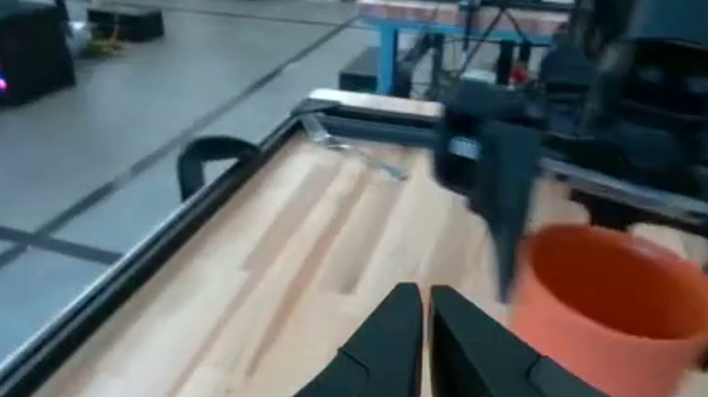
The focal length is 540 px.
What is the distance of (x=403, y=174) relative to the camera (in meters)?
0.709

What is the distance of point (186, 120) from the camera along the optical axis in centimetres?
320.8

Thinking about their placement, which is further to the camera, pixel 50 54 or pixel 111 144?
pixel 50 54

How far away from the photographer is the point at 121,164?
2723 millimetres

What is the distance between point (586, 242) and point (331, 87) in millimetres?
3509

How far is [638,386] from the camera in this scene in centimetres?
19.2

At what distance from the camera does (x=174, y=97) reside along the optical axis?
11.550 feet

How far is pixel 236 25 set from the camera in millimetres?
4972

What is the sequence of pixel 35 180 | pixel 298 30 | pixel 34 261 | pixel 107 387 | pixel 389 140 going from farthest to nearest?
1. pixel 298 30
2. pixel 35 180
3. pixel 34 261
4. pixel 389 140
5. pixel 107 387

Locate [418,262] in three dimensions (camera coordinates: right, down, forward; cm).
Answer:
(6.5, 6.5, 54.3)

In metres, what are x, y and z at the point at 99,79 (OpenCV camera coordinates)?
(-1.733, -0.812, 3.809)

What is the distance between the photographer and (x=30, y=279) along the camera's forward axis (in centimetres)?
195.0

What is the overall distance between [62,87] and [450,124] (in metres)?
3.866

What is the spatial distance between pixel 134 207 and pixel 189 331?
2.085 m

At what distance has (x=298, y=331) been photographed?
457 millimetres

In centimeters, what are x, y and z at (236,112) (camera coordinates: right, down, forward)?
(-70.1, -51.3, 330.8)

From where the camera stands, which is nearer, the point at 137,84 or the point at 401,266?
the point at 401,266

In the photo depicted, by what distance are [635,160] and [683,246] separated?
37.5cm

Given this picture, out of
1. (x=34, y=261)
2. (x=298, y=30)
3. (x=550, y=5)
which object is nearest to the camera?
(x=550, y=5)

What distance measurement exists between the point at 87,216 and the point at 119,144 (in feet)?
2.358

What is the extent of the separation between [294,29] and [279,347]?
473.6 centimetres

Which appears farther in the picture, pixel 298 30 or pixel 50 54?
pixel 298 30

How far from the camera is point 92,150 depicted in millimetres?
2847
